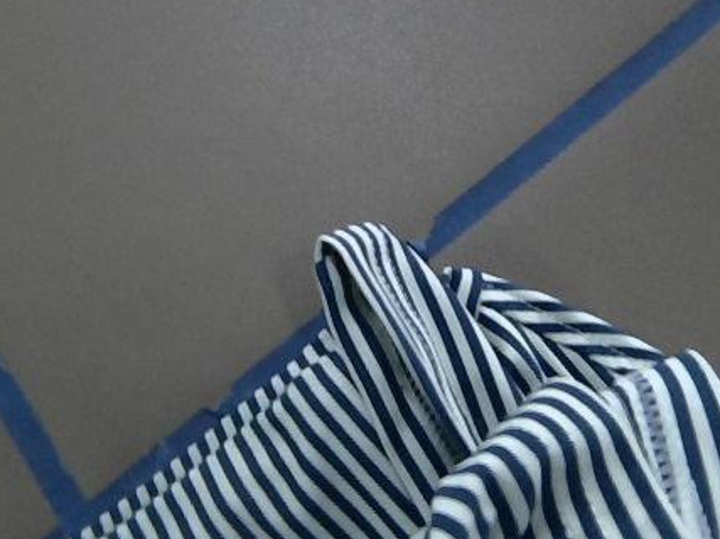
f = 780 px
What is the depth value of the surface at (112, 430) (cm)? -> 23.9 cm
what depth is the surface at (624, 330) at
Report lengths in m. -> 0.220 m
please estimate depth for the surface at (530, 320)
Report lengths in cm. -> 21.9 cm
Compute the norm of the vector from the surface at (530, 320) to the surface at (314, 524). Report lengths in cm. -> 8.0 cm
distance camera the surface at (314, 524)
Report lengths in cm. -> 21.3 cm
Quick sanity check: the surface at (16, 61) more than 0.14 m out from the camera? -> yes
